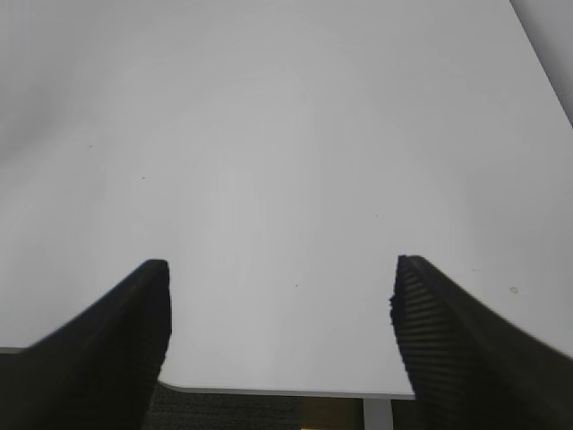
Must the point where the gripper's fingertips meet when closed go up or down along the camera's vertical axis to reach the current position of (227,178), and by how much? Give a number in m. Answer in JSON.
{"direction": "up", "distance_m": 0.045}

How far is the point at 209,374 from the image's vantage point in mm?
325

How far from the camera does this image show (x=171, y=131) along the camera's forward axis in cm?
46.7

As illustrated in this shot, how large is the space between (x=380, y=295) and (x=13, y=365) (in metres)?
0.319

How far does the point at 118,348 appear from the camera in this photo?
0.087 metres

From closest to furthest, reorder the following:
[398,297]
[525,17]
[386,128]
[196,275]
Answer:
[398,297]
[196,275]
[386,128]
[525,17]

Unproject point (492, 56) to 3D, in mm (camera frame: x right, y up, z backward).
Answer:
(253, 176, -549)

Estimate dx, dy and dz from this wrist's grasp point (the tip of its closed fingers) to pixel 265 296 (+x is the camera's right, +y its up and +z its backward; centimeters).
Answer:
(-1.8, -5.5, -24.0)

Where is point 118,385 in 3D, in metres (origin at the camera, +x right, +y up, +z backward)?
(-0.033, -0.037, -0.087)

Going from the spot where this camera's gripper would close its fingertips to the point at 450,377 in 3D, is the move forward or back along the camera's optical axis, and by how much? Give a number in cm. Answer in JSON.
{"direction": "back", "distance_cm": 3.4}

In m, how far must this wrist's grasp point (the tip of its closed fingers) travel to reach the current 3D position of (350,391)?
0.234

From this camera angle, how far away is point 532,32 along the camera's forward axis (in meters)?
0.606

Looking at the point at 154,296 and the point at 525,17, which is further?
the point at 525,17

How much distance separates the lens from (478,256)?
386 millimetres

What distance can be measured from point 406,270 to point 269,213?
30.4 centimetres

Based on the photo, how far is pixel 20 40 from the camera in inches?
21.73

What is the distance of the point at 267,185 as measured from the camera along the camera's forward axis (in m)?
0.428

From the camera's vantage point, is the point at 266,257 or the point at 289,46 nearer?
the point at 266,257

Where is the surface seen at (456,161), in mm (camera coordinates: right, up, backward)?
(170, 37, -449)

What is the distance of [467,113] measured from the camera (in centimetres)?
49.1

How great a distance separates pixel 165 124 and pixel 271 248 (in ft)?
0.625

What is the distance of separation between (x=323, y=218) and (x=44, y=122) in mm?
316

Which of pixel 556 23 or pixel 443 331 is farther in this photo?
pixel 556 23

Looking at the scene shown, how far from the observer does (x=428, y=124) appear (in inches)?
18.85

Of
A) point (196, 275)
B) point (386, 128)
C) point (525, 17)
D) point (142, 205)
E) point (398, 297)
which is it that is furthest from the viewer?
point (525, 17)

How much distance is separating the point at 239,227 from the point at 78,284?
140mm

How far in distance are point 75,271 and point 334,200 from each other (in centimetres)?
23.5
